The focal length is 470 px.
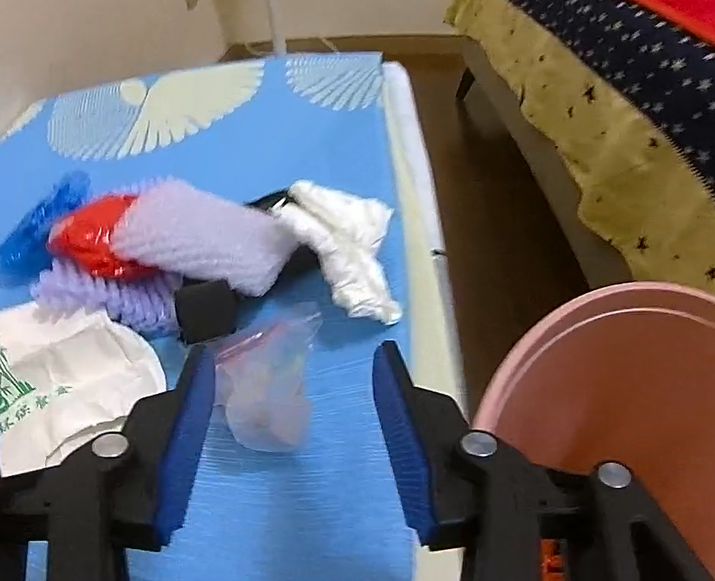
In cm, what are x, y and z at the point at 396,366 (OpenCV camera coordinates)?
(0.9, 1.8, 10.8)

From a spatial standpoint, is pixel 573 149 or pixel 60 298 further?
pixel 573 149

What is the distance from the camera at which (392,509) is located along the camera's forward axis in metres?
0.16

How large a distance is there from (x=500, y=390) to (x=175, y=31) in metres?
1.14

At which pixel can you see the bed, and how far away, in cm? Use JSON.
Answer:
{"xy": [674, 109], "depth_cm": 31.1}

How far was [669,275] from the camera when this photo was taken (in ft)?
1.11

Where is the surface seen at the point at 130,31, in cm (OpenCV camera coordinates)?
(-43.7, -50.9, 74.4)

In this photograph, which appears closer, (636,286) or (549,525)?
(549,525)

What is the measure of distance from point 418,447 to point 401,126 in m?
0.33

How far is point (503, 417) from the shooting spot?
214 millimetres

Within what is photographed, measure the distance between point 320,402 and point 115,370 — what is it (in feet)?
0.34

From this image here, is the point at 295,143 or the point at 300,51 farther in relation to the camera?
the point at 300,51

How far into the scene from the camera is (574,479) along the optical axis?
7.6 centimetres

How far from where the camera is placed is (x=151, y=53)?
85.0 cm

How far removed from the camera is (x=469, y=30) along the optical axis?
92.4 cm

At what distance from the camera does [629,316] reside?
25.2cm

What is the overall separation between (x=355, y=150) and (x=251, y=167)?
80 mm

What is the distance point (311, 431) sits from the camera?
19.1 cm

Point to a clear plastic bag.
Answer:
(265, 392)
